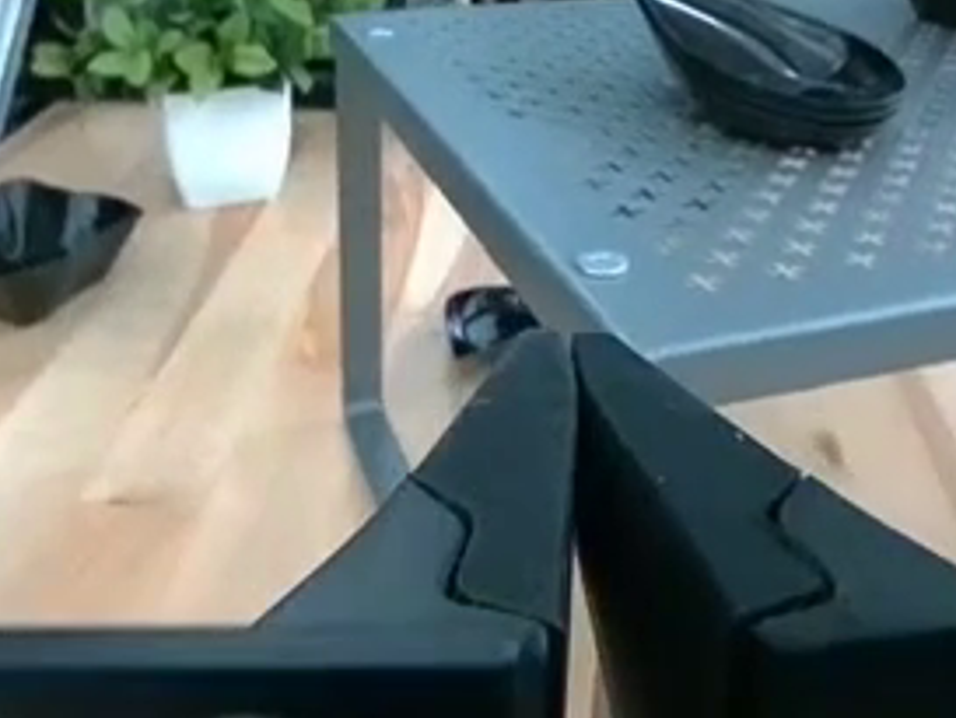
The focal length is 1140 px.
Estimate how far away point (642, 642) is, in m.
0.08
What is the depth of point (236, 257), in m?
0.55
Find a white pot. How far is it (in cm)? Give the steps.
Pixel: (229, 131)
Edges: (169, 154), (288, 141)
Size in pixels = √((288 - 169)² + (154 - 141)²) = 120 px
True size ≈ 6.0 cm
Distance = focal length · true size / size in pixels = 1140 · 6.0 / 120 = 57.0 cm
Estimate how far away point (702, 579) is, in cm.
6.5
